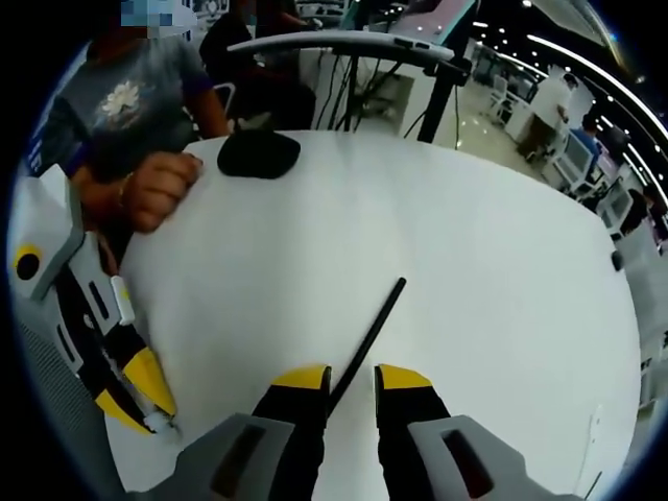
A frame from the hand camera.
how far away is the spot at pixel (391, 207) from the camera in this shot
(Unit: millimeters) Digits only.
203

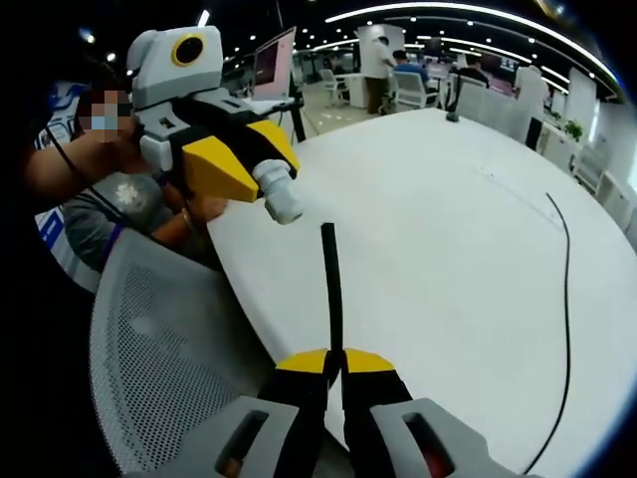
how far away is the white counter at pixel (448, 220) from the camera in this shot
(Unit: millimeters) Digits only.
309

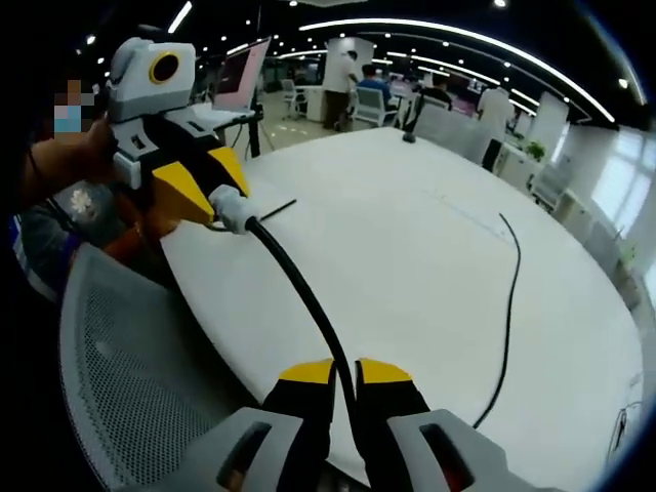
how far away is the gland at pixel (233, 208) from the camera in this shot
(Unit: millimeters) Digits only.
101

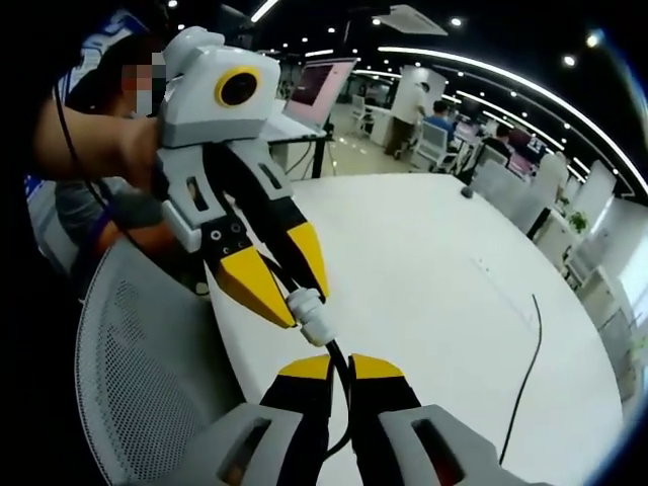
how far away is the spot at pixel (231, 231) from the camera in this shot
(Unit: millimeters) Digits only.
105

